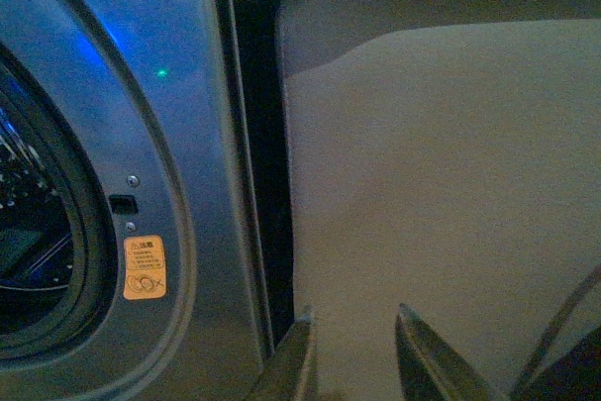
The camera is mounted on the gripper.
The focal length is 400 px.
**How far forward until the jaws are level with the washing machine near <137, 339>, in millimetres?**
182 millimetres

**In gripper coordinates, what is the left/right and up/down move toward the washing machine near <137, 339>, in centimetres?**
Left by 17.1 centimetres; down by 20.0 centimetres

